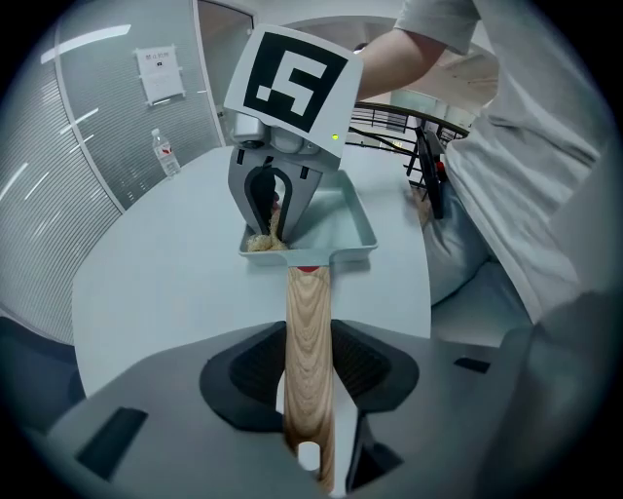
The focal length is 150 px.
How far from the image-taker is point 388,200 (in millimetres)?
259

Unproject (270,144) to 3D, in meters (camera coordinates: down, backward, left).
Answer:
(-0.089, -0.106, 0.033)

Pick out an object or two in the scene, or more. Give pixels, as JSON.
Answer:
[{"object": "clear bottle", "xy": [164, 153]}, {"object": "paper sign", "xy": [161, 74]}]

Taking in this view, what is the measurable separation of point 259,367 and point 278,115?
0.150m

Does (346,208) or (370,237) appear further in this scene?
(346,208)

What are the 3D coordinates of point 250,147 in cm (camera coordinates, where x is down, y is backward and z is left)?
(-8.9, -10.7, 5.0)

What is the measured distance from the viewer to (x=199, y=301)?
148mm

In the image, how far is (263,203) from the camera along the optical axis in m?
0.176

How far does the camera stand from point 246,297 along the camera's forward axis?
153 mm

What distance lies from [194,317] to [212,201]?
0.821 ft

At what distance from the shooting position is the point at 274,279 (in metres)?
0.168

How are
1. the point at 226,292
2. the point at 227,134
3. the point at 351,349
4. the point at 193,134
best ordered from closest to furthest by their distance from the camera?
1. the point at 351,349
2. the point at 226,292
3. the point at 193,134
4. the point at 227,134

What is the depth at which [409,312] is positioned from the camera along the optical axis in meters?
0.134

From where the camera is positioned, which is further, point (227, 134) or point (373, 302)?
point (227, 134)

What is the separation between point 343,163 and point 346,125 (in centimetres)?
33.6

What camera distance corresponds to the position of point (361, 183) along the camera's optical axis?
29.6 centimetres

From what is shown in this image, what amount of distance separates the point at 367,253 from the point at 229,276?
17.2 cm

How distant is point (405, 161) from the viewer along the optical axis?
4.512ft
